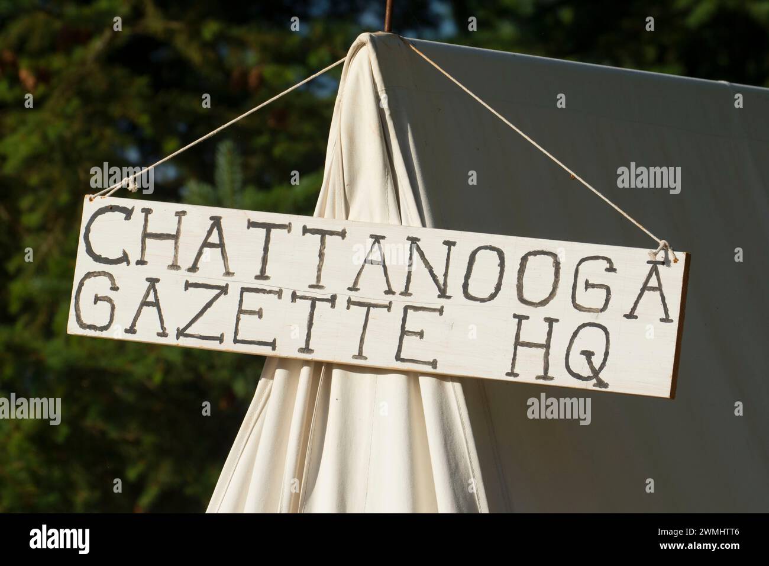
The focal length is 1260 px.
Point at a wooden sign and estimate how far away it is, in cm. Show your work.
Location: (381, 294)
Edges: (77, 266), (681, 322)
Size in pixels = √((681 - 77)² + (322 - 266)²) = 607 px
Real size ≈ 89.0 cm
Depth = focal length × real size / size in pixels = 1260 × 89.0 / 607 = 184.7 cm
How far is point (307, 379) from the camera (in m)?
1.865
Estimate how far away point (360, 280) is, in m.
1.850
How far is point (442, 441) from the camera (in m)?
1.808
